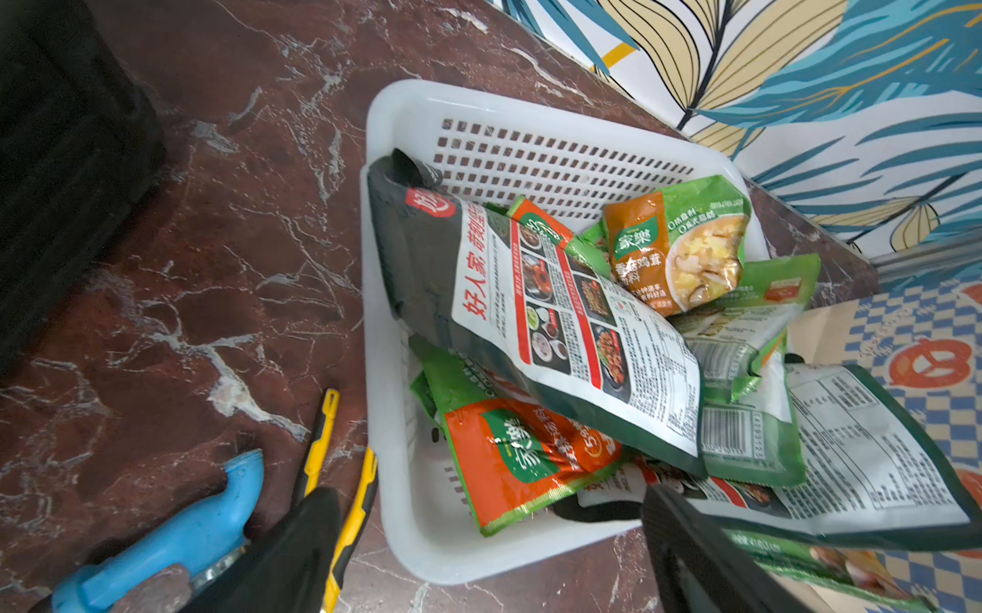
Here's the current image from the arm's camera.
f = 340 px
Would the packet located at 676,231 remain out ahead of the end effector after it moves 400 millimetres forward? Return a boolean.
False
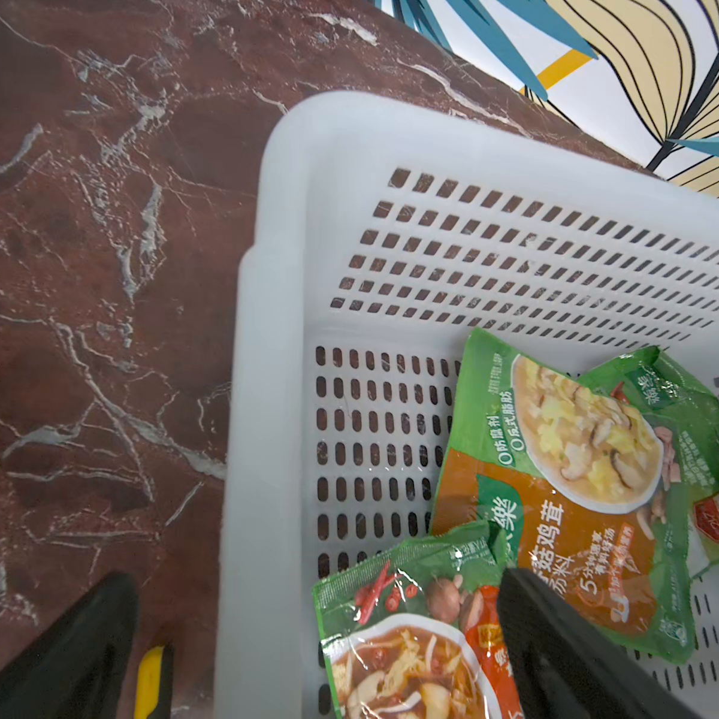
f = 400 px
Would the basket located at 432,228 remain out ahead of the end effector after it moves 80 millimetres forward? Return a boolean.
True
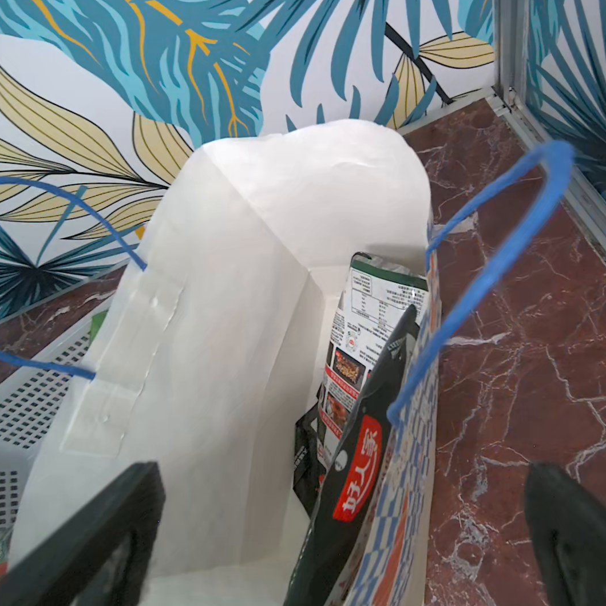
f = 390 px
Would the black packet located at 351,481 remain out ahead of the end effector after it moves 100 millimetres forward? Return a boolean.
False
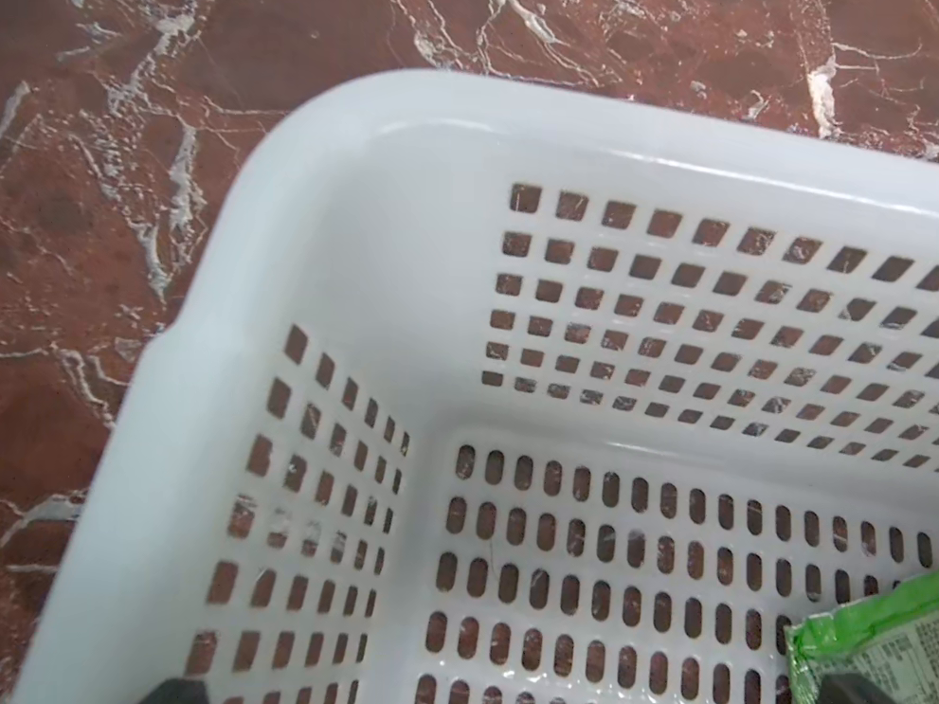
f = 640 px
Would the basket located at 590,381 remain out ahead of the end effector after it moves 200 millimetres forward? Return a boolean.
False
